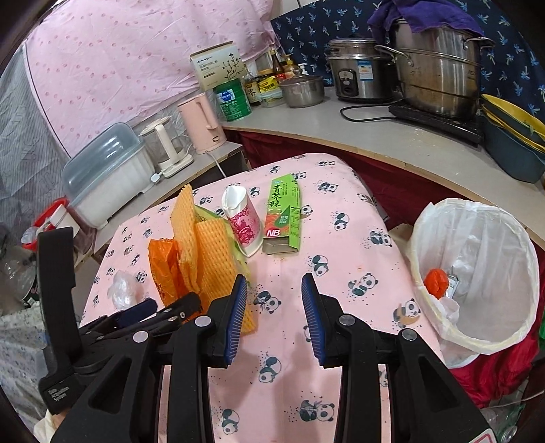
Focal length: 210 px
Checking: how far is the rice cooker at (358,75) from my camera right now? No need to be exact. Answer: 21 in, roughly.
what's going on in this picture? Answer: a black gripper reaches over a table with a pink patterned cloth holding a few packages, with a counter of pots and kitchen items behind it and a lined bin on the right.
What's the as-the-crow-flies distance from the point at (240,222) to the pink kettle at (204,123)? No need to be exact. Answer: I'd say 25 in.
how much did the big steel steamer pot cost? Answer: can't tell from a photo
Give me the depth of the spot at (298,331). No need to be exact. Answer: Estimated at 9 in.
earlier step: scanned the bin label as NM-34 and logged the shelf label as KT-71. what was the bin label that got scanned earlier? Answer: the bin label was NM-34.
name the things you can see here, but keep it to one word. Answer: kitchenware
